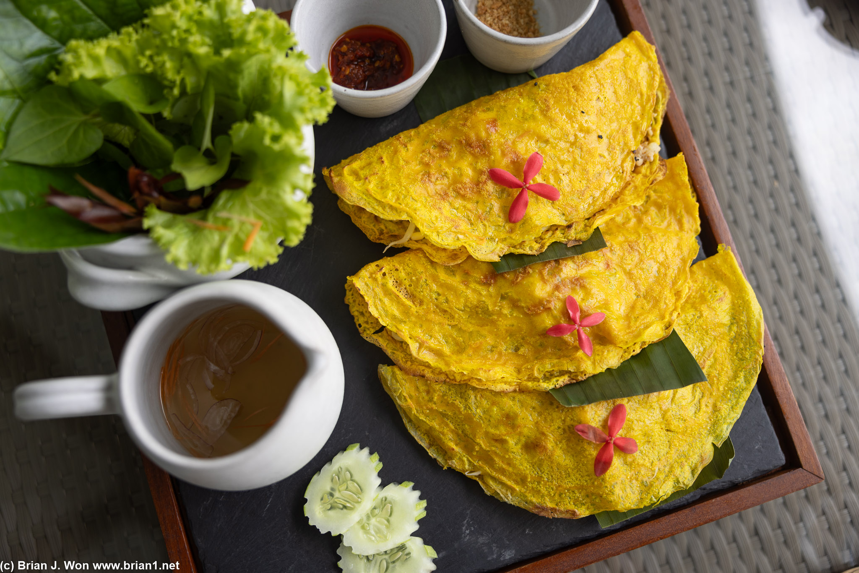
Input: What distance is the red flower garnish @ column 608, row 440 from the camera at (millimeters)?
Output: 318 mm
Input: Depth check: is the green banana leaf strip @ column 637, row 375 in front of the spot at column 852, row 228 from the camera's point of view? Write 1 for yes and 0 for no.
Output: 1
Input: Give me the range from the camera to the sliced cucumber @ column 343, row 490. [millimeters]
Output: 317 mm
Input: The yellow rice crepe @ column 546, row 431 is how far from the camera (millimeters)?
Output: 327 mm
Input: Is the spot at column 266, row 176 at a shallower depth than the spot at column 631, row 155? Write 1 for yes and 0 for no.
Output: 1
